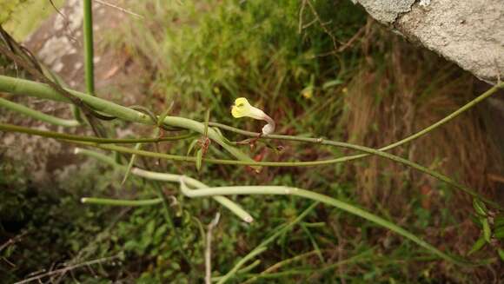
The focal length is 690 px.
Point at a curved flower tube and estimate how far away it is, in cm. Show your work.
Location: (252, 113)
Edges: (235, 102), (274, 128)
Size in the image = √((274 − 235)² + (128 − 102)²) = 47 px
Real size ≈ 2.3 cm
Depth = focal length × real size ÷ size in the image = 690 × 2.3 ÷ 47 = 33.8 cm
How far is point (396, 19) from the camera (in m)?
0.37
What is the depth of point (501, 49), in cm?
33.8
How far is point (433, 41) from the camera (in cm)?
35.9
